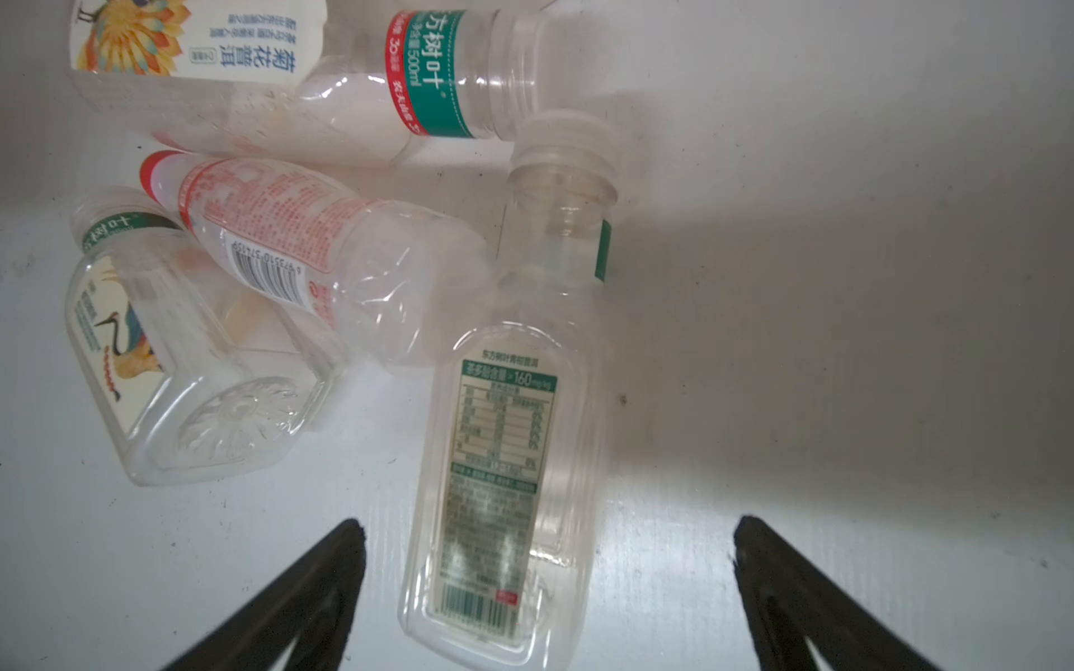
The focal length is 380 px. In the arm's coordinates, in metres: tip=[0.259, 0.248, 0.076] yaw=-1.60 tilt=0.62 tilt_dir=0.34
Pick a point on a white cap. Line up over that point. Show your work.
White cap: at (568, 138)
Spot straight below the gripper: (554, 527)
Error right in the image ≈ 0.003 m
Error up in the image ≈ 0.109 m
Image right, in the arm's axes = (cos(yaw), sin(yaw)) = (cos(-1.60), sin(-1.60)) = (-0.029, -1.000)
Image up, in the arm's axes = (-sin(yaw), cos(yaw)) = (1.000, -0.029)
Move = error right × image right + error up × image up = 0.003 × (-0.029, -1.000) + 0.109 × (1.000, -0.029) = (0.109, -0.006) m
New position = tip + move = (0.259, 0.248) + (0.109, -0.006) = (0.368, 0.242) m
Length of the move = √(0.109² + (-0.006)²) = 0.109 m
Lined up before the move (within 0.02 m)? 0.109 ≥ 0.02, so no
